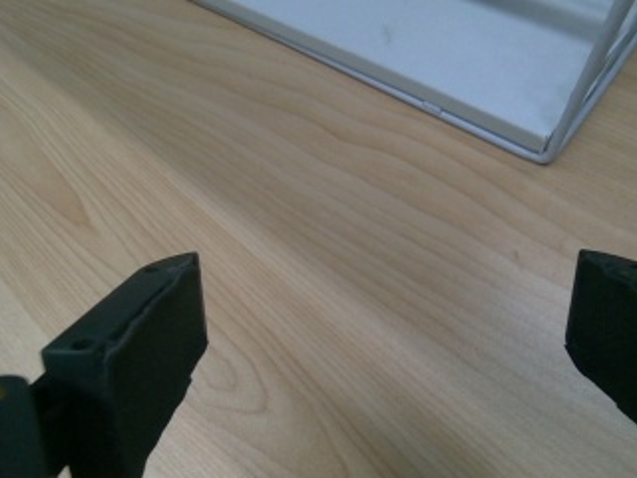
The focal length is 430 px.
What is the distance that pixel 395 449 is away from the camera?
14.4 cm

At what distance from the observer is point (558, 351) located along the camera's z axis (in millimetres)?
151

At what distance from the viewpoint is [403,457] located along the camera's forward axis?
5.60 inches

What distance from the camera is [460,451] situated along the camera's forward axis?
0.460 ft
